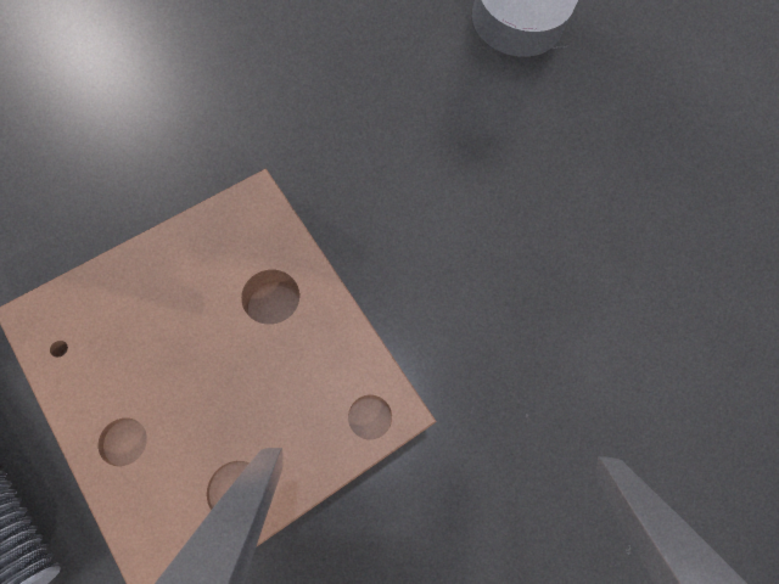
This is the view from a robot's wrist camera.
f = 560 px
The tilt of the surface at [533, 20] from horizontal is 90 degrees.
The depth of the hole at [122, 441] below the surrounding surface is 0.004 metres.
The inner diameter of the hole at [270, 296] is 0.019 metres.
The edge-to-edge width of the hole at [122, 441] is 0.014 metres.
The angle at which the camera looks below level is 71 degrees.
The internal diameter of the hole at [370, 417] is 0.014 metres.
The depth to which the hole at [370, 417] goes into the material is 0.005 metres.
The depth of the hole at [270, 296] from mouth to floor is 0.013 metres.
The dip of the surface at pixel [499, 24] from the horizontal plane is 89 degrees.
